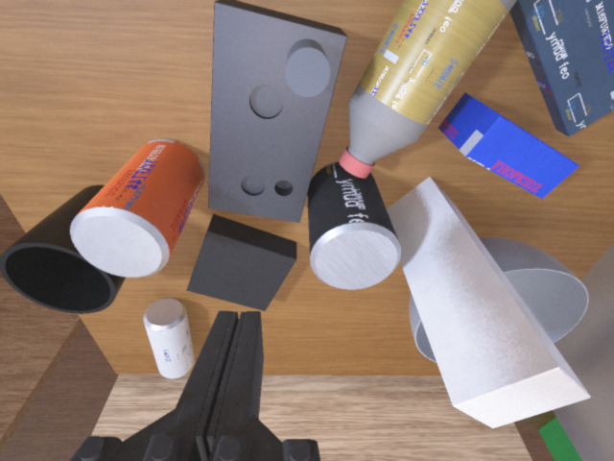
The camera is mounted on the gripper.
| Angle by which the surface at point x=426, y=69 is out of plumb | 81 deg |
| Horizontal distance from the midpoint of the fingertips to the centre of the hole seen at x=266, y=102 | 1.3 inches |
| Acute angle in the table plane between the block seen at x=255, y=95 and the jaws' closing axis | 78 deg |
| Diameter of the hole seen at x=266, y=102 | 1.0 inches |
